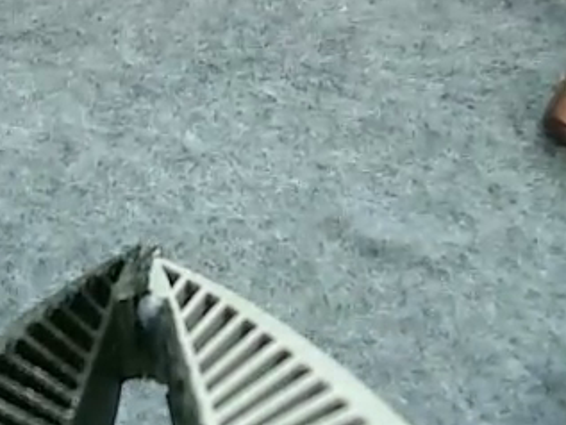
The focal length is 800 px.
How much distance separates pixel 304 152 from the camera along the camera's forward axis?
0.220 metres

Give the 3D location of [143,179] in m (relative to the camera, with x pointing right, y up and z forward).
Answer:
(-0.038, 0.009, 0.219)

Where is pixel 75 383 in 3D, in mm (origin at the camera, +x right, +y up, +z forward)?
(-26, -21, 99)

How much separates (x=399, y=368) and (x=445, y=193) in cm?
4.7

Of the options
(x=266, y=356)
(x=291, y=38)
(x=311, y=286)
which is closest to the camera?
(x=266, y=356)

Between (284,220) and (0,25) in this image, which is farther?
(0,25)

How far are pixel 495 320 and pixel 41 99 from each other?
137 mm

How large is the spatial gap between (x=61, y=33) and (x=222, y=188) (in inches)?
2.90

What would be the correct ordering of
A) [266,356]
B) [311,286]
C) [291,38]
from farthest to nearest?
[291,38]
[311,286]
[266,356]

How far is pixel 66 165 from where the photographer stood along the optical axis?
0.221 m

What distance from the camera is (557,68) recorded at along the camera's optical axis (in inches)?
8.93

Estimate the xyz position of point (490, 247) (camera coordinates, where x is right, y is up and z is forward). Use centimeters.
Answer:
(5.1, -0.8, 20.9)

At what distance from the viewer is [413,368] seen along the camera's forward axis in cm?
19.9

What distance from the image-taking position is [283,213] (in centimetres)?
21.4

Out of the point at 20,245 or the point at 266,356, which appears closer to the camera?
the point at 266,356

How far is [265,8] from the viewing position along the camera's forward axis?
23.8 centimetres

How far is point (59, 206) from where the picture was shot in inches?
8.53

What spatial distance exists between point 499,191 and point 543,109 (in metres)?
0.027

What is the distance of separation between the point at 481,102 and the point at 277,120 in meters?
0.055

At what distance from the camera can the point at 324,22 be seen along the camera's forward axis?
0.235 meters

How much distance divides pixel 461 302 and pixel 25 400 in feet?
0.436

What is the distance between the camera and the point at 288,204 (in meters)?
0.215

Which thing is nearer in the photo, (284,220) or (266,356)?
(266,356)
